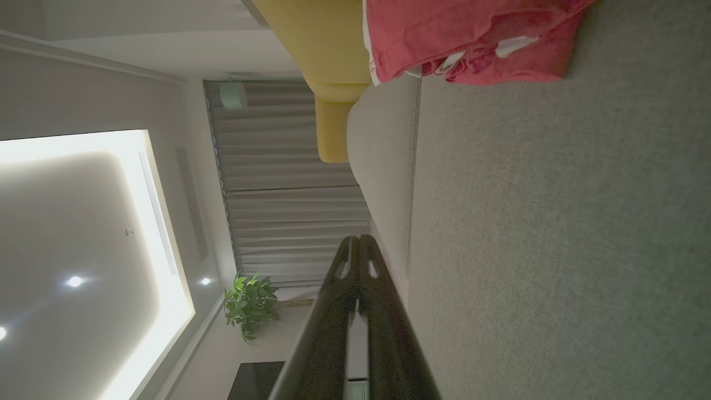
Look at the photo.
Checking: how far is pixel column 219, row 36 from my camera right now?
157.9 centimetres.

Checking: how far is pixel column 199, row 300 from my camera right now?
361.0 centimetres.

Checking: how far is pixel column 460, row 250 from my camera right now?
24.1 centimetres.

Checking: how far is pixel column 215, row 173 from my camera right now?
360.0 centimetres.

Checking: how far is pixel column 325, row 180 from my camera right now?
384.7 centimetres.

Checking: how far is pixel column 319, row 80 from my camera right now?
141.8 centimetres.

